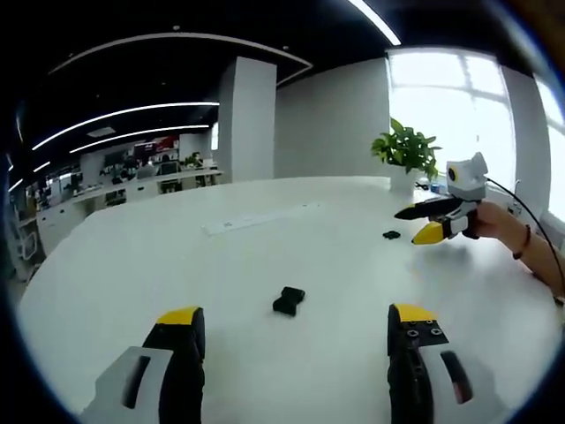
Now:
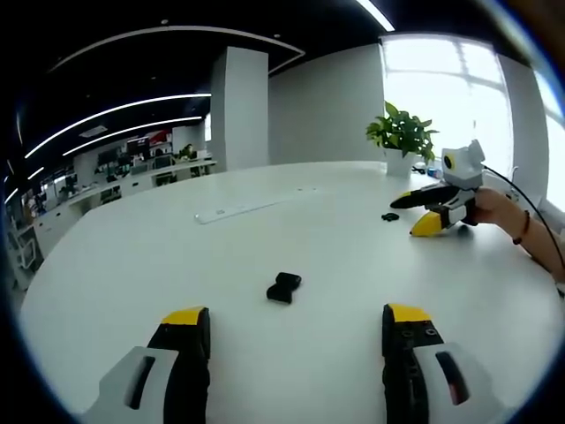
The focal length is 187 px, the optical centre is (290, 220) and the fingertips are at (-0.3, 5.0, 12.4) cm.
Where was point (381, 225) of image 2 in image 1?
[383, 242]
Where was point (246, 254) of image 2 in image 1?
[252, 268]
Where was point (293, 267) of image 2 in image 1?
[297, 281]
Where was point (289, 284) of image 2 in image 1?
[293, 298]
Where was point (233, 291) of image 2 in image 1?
[239, 302]
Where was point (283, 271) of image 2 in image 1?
[288, 285]
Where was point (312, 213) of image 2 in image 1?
[316, 229]
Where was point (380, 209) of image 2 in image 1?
[383, 223]
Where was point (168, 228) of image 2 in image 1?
[173, 237]
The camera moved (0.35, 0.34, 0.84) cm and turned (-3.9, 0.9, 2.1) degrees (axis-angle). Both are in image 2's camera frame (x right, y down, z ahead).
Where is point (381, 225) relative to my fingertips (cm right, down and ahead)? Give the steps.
Match in image 1: (383, 242)
Lens distortion: small
Without the rotation = (383, 242) rotated by (3.9, -0.9, -2.1) degrees = (379, 226)
Shift in x = 379 - 381 = -2 px, too small to triangulate
Estimated depth ~ 24.8 cm
Right of the camera ~ 13.3 cm
Down from the camera ~ 0.7 cm
From the fingertips = (right, down, depth) - fingertips = (13.3, 0.7, 24.8) - (-0.3, 5.0, 12.4) = (13.6, -4.3, 12.4) cm
Is that point where the fingertips would close? no
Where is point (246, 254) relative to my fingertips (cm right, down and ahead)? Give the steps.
Match in image 1: (252, 268)
Lens distortion: small
Without the rotation = (252, 268) rotated by (3.9, -0.9, -2.1) degrees = (251, 256)
Shift in x = 251 - 246 = 5 px, too small to triangulate
Estimated depth ~ 18.8 cm
Right of the camera = (x - centre x) * depth / focal length = (246 - 290) * 18.8 / 187 = -4.4 cm
Down from the camera = (y - centre y) * depth / focal length = (254 - 220) * 18.8 / 187 = 3.4 cm
From the fingertips = (right, down, depth) - fingertips = (-4.4, 3.4, 18.8) - (-0.3, 5.0, 12.4) = (-4.1, -1.6, 6.4) cm
Is that point where the fingertips would close? no
